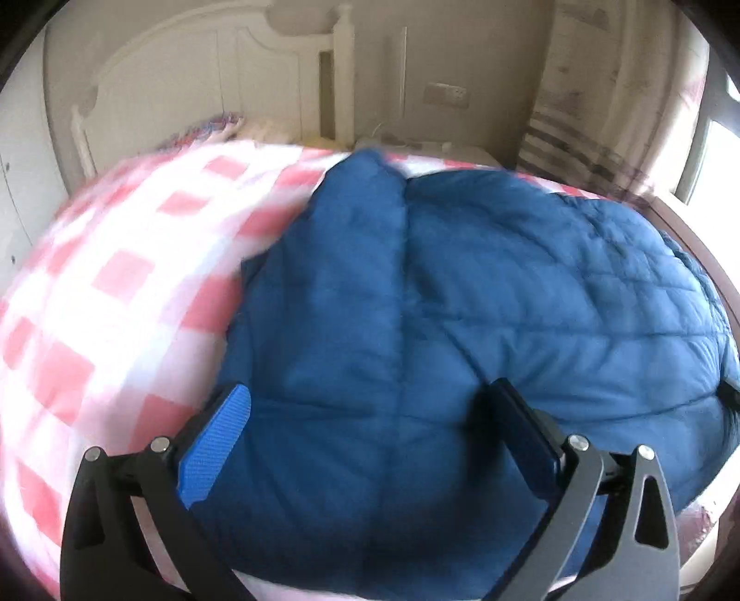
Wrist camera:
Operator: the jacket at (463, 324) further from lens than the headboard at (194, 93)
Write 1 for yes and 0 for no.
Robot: 0
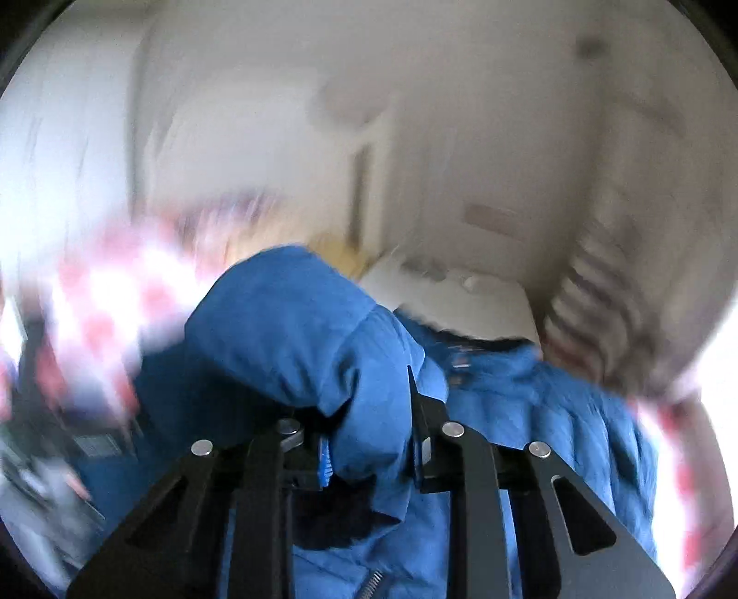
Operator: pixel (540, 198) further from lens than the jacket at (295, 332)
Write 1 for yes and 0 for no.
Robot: 1
